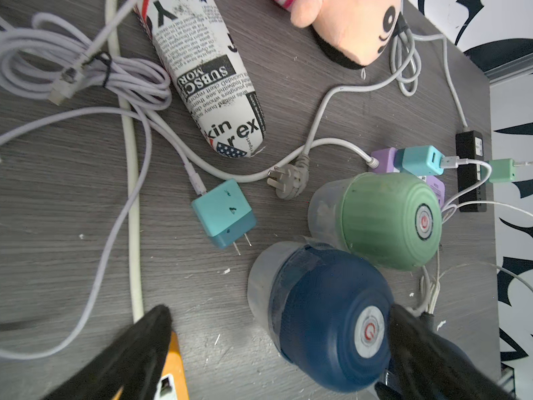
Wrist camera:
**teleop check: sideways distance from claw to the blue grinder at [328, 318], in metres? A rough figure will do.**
0.03 metres right, more or less.

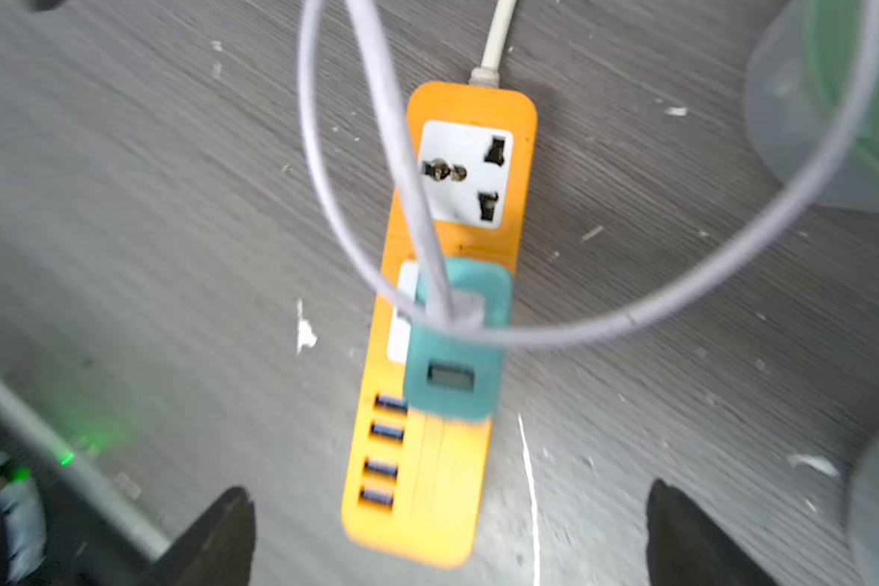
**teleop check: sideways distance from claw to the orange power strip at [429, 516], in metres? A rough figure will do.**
0.01 metres left, more or less.

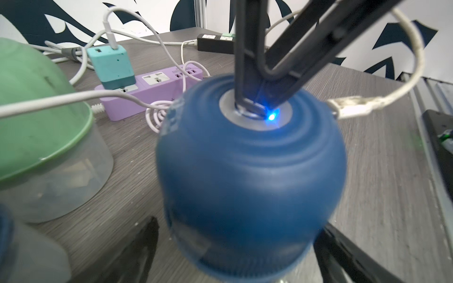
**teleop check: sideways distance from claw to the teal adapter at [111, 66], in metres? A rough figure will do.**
0.15 metres left, more or less.

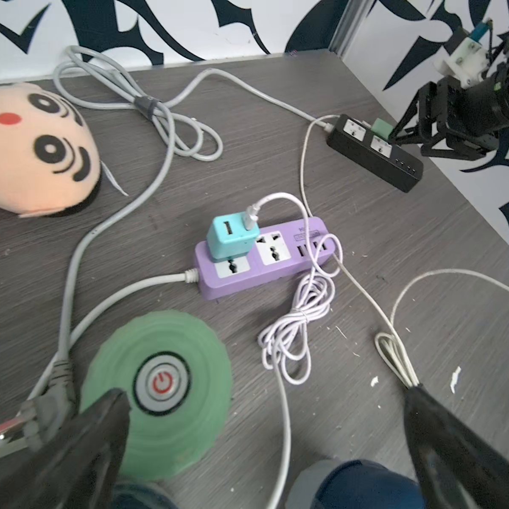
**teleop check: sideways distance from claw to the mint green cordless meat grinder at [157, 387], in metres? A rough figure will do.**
0.05 metres left, more or less.

